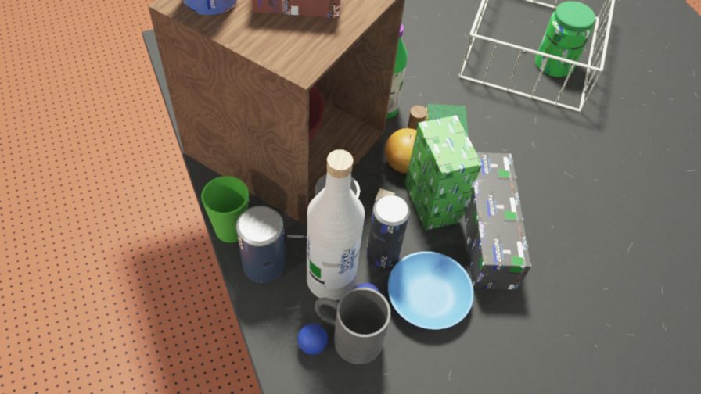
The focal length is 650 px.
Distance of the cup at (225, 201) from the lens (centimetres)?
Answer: 102.8 centimetres.
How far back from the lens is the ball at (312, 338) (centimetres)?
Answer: 90.8 centimetres.
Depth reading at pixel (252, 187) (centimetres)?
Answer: 107.7 centimetres.
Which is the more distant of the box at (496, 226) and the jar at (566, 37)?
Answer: The jar.
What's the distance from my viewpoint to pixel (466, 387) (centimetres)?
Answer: 92.4 centimetres.
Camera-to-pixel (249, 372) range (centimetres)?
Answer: 155.7 centimetres.
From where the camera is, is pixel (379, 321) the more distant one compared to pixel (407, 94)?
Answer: No.
